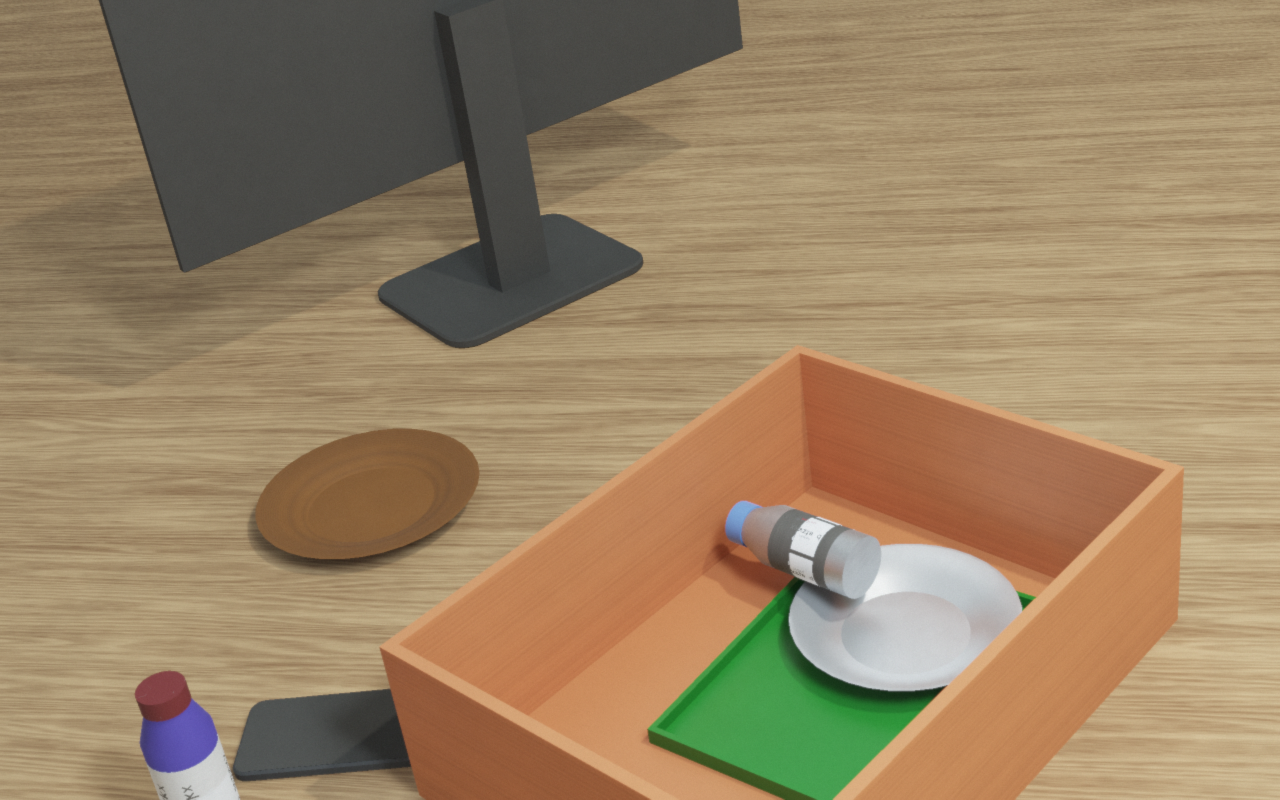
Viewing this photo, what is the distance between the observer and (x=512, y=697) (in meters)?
1.099

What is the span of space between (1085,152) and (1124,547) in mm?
804

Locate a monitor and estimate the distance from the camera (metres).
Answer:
(392, 115), 1.507 metres

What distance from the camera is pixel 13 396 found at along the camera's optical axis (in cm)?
158.8

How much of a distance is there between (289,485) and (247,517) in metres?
0.041

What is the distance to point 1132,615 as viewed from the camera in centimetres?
105.9

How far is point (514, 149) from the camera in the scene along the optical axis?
1565 millimetres

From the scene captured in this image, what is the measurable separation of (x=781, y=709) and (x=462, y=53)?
68.9 centimetres

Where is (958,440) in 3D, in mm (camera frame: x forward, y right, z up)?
(1165, 216, -27)

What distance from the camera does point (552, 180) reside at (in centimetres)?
184.6

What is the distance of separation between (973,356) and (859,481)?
0.230m

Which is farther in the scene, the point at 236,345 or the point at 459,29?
the point at 236,345

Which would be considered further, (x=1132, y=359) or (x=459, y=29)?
(x=459, y=29)

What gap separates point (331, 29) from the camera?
1.443 metres

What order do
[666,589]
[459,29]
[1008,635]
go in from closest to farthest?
1. [1008,635]
2. [666,589]
3. [459,29]

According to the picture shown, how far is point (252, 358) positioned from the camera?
159.0 centimetres

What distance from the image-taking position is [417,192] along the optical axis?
1.866m

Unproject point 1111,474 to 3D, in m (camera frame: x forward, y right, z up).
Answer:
(1.087, 0.298, -0.047)

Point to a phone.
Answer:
(321, 736)
